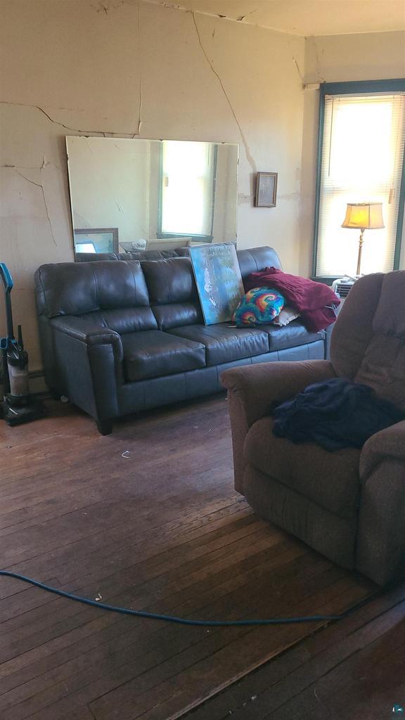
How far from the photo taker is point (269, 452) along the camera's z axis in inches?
82.8

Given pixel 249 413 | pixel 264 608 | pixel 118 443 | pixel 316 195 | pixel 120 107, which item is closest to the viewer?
pixel 264 608

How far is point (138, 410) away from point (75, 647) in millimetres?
1655

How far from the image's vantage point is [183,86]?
4047 millimetres

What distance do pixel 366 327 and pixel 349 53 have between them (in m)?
3.11

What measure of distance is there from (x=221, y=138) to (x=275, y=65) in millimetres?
832

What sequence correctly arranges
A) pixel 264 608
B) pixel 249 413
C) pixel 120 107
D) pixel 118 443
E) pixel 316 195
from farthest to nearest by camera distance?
pixel 316 195 > pixel 120 107 > pixel 118 443 > pixel 249 413 > pixel 264 608

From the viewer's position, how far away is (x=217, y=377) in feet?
11.6

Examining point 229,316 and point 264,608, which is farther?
point 229,316

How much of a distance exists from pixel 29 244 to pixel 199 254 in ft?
3.79

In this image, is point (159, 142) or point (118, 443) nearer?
point (118, 443)

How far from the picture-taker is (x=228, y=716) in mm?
1456

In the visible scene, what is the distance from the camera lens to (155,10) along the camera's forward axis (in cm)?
375

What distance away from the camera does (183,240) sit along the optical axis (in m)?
4.25

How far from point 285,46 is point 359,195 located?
4.45 ft

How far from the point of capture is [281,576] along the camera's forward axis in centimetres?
197

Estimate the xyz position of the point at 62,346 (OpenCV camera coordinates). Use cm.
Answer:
(-84, -8, 329)

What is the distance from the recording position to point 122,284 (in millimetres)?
3637

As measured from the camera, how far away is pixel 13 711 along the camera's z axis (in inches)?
58.1

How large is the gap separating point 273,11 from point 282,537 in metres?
3.67

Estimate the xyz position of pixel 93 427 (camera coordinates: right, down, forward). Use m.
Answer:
(-0.64, 0.40, 3.27)

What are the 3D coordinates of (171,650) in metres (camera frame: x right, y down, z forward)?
(-0.09, 0.87, 1.66)

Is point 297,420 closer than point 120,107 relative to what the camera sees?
Yes
